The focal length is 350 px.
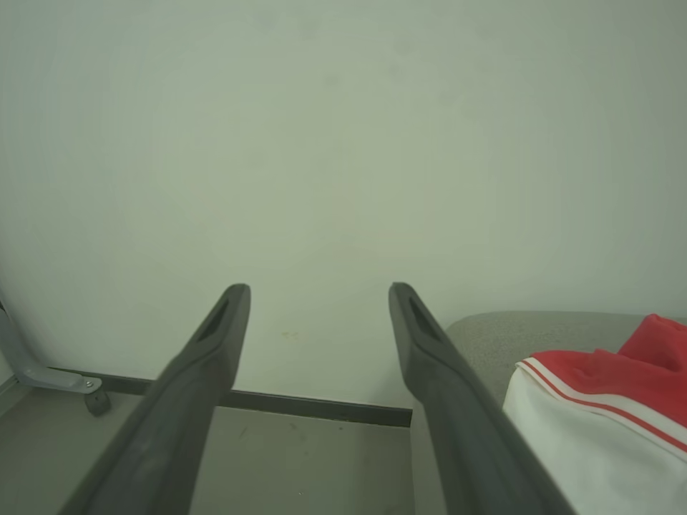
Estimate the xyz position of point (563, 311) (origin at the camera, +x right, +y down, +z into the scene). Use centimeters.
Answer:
(31.1, 7.6, 49.4)

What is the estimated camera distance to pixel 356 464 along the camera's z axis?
0.618 metres

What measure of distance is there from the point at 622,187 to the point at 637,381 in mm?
342

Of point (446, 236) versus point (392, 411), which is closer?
point (446, 236)

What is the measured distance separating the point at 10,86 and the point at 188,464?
736mm

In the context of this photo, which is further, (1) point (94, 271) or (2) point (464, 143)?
(1) point (94, 271)

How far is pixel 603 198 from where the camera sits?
0.463 metres

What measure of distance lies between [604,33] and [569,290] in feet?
1.055

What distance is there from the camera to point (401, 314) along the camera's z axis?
0.095m

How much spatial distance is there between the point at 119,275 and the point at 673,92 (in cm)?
86.0

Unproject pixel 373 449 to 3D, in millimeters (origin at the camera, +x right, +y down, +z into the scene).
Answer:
(58, 366, 644)

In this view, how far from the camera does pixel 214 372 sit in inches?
3.21

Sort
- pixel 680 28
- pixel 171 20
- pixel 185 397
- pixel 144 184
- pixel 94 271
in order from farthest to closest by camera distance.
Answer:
pixel 94 271, pixel 144 184, pixel 171 20, pixel 680 28, pixel 185 397

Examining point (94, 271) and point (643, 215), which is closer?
point (643, 215)

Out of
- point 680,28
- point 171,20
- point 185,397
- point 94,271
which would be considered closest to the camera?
point 185,397

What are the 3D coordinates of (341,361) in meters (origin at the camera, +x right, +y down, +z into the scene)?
(-0.002, 0.195, 0.646)

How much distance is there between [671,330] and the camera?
0.216 meters

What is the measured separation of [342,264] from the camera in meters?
0.564

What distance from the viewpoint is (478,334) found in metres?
0.444

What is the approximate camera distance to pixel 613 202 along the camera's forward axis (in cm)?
46.2

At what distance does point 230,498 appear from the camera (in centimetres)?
56.3

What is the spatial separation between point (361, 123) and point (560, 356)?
0.356m

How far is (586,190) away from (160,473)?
1.795 ft
